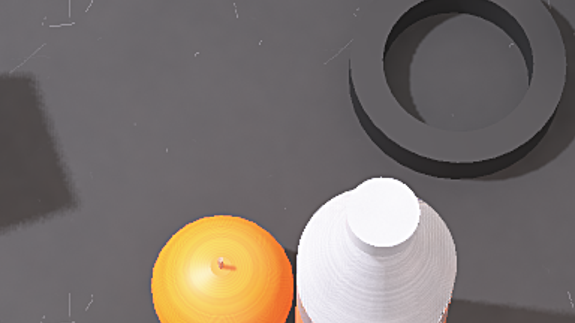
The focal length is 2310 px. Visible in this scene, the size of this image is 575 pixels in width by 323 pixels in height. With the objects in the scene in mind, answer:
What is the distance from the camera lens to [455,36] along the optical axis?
1201mm

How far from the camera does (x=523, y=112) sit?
1160mm

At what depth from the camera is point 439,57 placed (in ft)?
3.926

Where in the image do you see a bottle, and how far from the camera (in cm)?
(372, 301), 97.5 cm

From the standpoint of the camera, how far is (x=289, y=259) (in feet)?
3.798

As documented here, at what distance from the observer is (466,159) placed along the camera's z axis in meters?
1.151

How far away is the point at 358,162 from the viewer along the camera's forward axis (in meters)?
1.176
